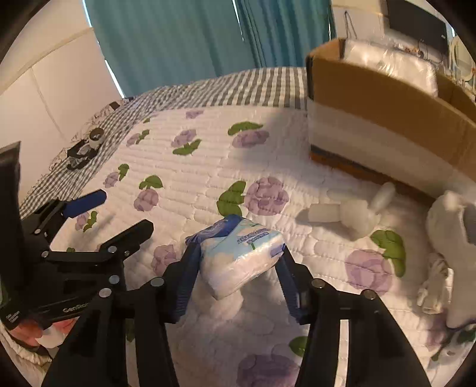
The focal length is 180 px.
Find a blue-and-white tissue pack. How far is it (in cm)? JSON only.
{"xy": [238, 249], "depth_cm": 9.9}
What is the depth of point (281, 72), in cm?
34.8
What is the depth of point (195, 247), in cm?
10.7
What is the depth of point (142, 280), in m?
0.16
